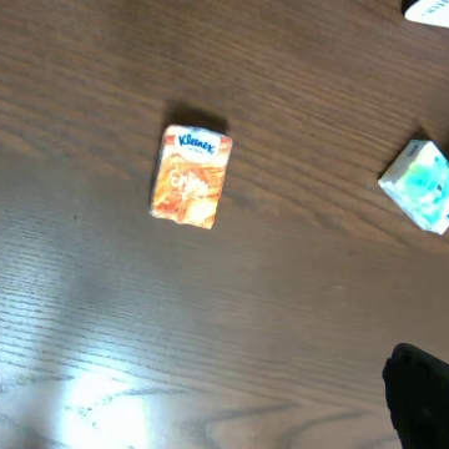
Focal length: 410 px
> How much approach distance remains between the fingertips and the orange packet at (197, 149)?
23.4 centimetres
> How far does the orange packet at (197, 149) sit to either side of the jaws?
0.9 centimetres right
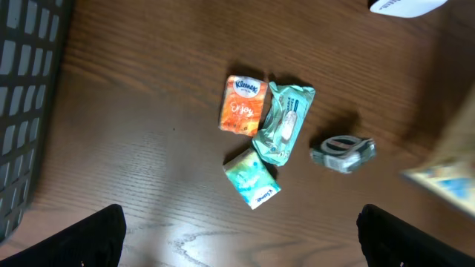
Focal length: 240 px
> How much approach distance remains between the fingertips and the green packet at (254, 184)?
20.1 centimetres
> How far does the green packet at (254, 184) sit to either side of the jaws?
2.3 centimetres right
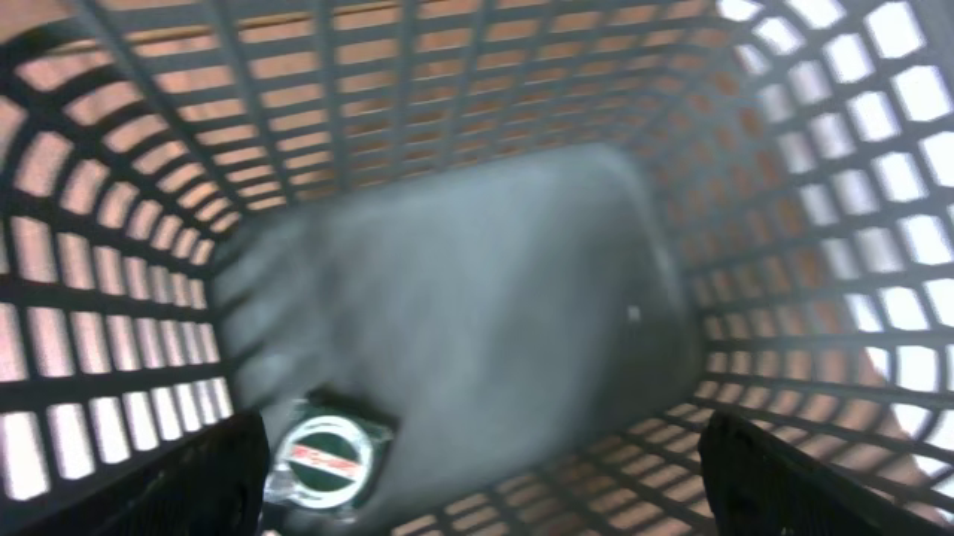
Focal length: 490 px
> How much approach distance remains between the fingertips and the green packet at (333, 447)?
15.3 centimetres
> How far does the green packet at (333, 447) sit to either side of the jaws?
9.2 centimetres left
